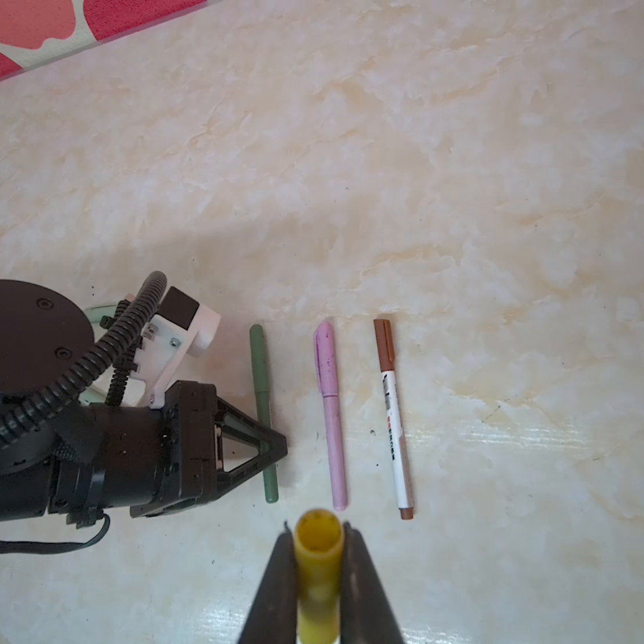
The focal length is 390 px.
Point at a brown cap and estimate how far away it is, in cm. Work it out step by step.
Pixel: (382, 326)
Edge pixels: (381, 319), (388, 371)
Span in the image = sqrt((388 - 381)^2 + (371 - 319)^2) = 52 px
Actual span ≈ 3.9 cm
Distance from the camera = focal length * actual span / span in the image = 390 * 3.9 / 52 = 29.2 cm
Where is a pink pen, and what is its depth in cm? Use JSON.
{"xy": [324, 335], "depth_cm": 32.2}
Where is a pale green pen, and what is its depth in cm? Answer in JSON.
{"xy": [259, 362], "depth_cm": 34.0}
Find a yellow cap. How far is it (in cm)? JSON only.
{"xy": [317, 538], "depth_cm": 8.4}
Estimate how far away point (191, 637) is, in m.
0.309
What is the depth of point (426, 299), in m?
0.314
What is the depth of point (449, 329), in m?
0.303
